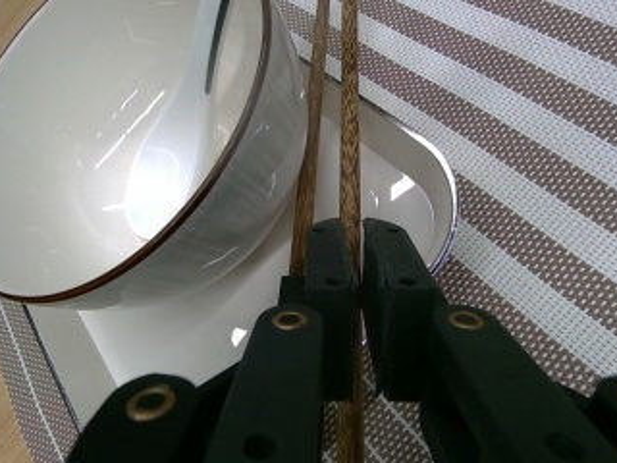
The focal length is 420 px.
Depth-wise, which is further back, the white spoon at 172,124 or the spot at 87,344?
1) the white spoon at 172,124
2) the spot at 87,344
2

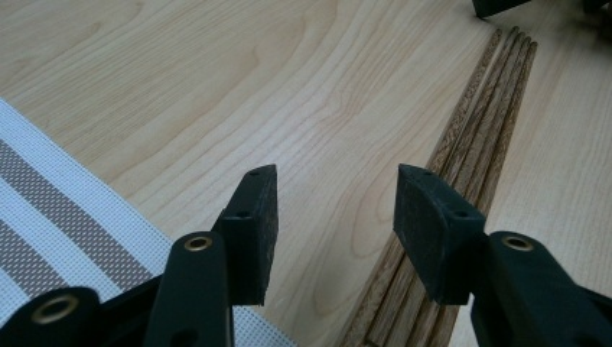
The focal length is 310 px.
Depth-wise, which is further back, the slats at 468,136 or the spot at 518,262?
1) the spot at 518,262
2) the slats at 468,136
2

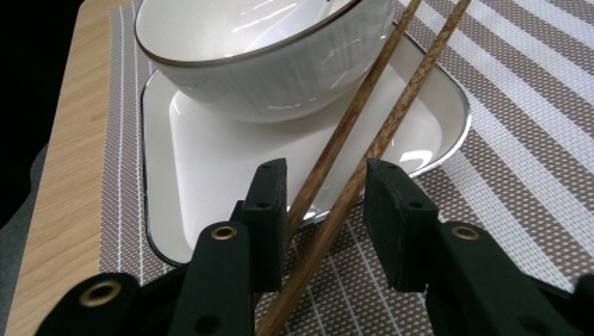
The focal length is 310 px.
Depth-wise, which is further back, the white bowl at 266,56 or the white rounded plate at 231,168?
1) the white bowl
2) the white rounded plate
2

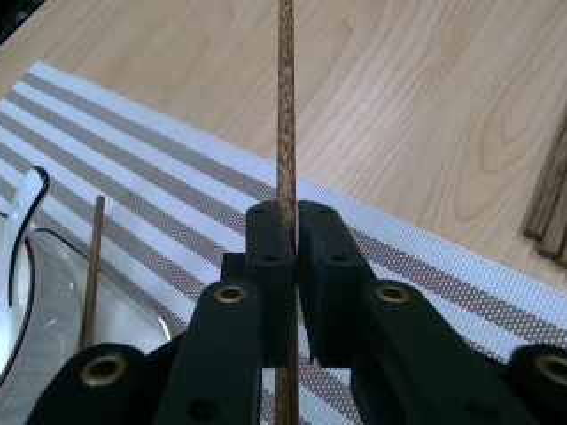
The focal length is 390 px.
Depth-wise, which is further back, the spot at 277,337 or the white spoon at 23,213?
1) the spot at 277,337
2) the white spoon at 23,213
2

